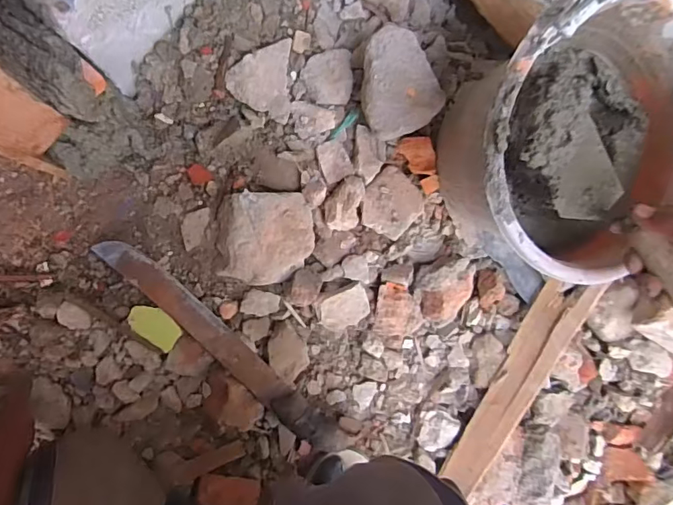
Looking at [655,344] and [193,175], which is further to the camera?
[655,344]

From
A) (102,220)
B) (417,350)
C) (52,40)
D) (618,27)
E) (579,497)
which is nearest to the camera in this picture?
(52,40)

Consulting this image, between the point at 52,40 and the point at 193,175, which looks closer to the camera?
the point at 52,40

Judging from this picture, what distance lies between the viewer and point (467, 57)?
2.111 ft

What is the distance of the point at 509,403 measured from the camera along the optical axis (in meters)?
0.652

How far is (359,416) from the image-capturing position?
0.640 meters

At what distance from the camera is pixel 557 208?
470mm

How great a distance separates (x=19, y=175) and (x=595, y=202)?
0.640m

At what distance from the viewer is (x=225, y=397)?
575 mm

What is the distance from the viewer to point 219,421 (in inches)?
22.49

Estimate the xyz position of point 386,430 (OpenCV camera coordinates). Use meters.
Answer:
(0.066, 0.237, 0.647)

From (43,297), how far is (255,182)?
0.291 m

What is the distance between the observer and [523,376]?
0.651 metres

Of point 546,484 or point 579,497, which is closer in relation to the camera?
point 546,484

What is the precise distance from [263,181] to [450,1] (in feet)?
1.060

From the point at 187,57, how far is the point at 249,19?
8.2 centimetres

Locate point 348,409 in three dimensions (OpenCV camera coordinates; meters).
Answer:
(0.015, 0.208, 0.639)

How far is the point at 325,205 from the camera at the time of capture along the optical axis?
59.0cm

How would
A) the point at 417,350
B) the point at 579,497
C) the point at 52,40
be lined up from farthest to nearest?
1. the point at 579,497
2. the point at 417,350
3. the point at 52,40

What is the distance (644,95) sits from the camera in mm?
565

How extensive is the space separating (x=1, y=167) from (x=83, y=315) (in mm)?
204

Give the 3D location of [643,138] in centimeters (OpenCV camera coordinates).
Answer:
(33.5, -12.3, 56.3)

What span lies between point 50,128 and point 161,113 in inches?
5.74
